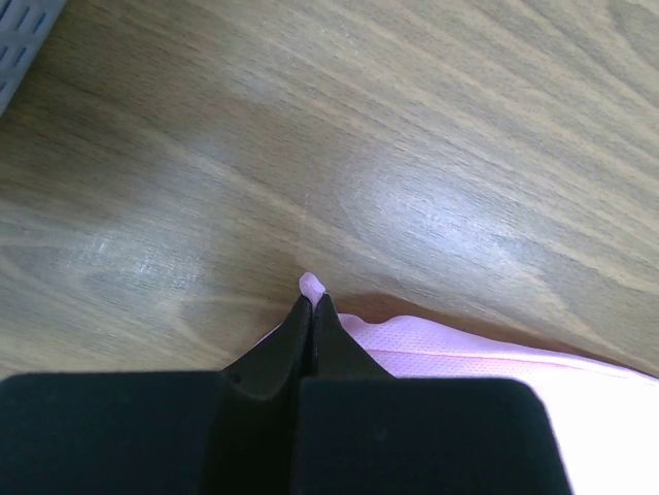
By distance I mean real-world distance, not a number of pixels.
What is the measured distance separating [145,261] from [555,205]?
0.16 metres

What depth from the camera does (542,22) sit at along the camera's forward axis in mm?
144

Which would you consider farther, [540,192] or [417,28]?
[540,192]

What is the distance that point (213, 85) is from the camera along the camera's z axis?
5.28 inches

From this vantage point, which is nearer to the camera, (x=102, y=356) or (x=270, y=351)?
(x=270, y=351)

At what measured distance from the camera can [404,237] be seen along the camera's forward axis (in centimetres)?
15.9

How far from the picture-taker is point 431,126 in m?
0.15

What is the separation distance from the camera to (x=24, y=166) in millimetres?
132

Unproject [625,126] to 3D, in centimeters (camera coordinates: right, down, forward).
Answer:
(11.8, -5.0, 16.0)

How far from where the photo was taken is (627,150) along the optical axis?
0.534ft

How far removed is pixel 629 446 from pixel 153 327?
0.24m

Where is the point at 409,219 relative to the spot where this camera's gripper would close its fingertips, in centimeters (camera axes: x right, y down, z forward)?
(3.6, -3.2, 0.8)

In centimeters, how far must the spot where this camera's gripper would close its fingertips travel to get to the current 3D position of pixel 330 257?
1.9

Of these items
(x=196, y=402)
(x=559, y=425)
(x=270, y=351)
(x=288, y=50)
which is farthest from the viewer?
(x=559, y=425)

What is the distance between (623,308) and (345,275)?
5.24 inches

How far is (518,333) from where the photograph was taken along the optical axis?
0.18m

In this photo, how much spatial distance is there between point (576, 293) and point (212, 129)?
6.56 inches

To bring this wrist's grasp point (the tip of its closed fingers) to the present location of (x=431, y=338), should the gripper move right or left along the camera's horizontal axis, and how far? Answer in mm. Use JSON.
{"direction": "right", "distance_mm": 47}

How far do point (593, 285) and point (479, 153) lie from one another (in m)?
0.08

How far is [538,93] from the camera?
0.15 metres

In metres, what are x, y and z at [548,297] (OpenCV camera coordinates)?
(0.095, 0.020, 0.177)

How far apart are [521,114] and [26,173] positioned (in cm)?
17.7

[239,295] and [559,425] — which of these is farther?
[559,425]

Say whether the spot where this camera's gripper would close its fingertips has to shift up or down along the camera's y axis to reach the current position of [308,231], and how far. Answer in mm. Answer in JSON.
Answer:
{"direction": "up", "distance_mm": 27}

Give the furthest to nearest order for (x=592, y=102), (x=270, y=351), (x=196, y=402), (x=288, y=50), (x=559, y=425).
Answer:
(x=559, y=425)
(x=592, y=102)
(x=288, y=50)
(x=270, y=351)
(x=196, y=402)

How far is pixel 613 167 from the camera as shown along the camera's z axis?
16.4 centimetres

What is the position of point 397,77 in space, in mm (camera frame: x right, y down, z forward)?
(23, -62, 142)
